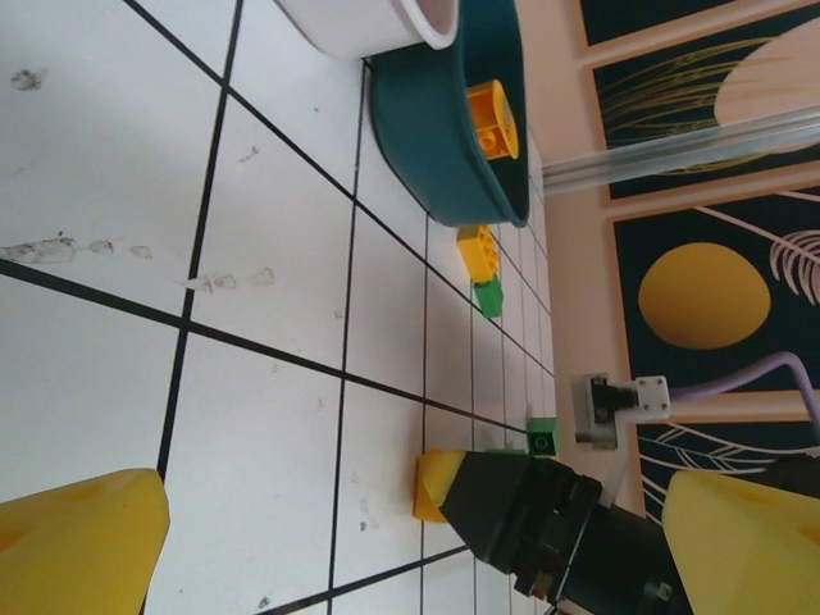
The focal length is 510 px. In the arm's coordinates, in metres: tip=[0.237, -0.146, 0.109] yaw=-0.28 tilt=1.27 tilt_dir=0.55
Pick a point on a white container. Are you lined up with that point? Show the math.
White container: at (346, 28)
Where the gripper would land if lowered straight down: (73, 488)
Error right in the picture ≈ 0.068 m
Error up in the picture ≈ 0.210 m
Picture right, in the arm's axes = (cos(yaw), sin(yaw)) = (cos(-0.28), sin(-0.28)) = (0.961, -0.276)
Picture up, in the arm's axes = (-sin(yaw), cos(yaw)) = (0.276, 0.961)
Move = error right · picture right + error up · picture up = 0.068 · (0.961, -0.276) + 0.210 · (0.276, 0.961) = (0.123, 0.183) m
New position = tip + move = (0.237, -0.146) + (0.123, 0.183) = (0.360, 0.037) m
Distance to move = √(0.123² + 0.183²) = 0.220 m
Lined up (within 0.02 m)? 0.220 ≥ 0.02, so no
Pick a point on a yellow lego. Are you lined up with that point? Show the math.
Yellow lego: at (477, 246)
Where the gripper would land if lowered straight down: (73, 488)
Error right in the picture ≈ 0.297 m
Error up in the picture ≈ 0.195 m
Picture right, in the arm's axes = (cos(yaw), sin(yaw)) = (cos(-0.28), sin(-0.28)) = (0.961, -0.276)
Picture up, in the arm's axes = (-sin(yaw), cos(yaw)) = (0.276, 0.961)
Move = error right · picture right + error up · picture up = 0.297 · (0.961, -0.276) + 0.195 · (0.276, 0.961) = (0.339, 0.105) m
New position = tip + move = (0.237, -0.146) + (0.339, 0.105) = (0.576, -0.041) m
Distance to move = √(0.339² + 0.105²) = 0.355 m
Lined up (within 0.02 m)? 0.355 ≥ 0.02, so no
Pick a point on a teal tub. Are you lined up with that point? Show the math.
Teal tub: at (419, 109)
Where the gripper would land if lowered straight down: (73, 488)
Error right in the picture ≈ 0.130 m
Error up in the picture ≈ 0.206 m
Picture right, in the arm's axes = (cos(yaw), sin(yaw)) = (cos(-0.28), sin(-0.28)) = (0.961, -0.276)
Picture up, in the arm's axes = (-sin(yaw), cos(yaw)) = (0.276, 0.961)
Move = error right · picture right + error up · picture up = 0.130 · (0.961, -0.276) + 0.206 · (0.276, 0.961) = (0.182, 0.162) m
New position = tip + move = (0.237, -0.146) + (0.182, 0.162) = (0.419, 0.016) m
Distance to move = √(0.182² + 0.162²) = 0.244 m
Lined up (within 0.02 m)? 0.244 ≥ 0.02, so no
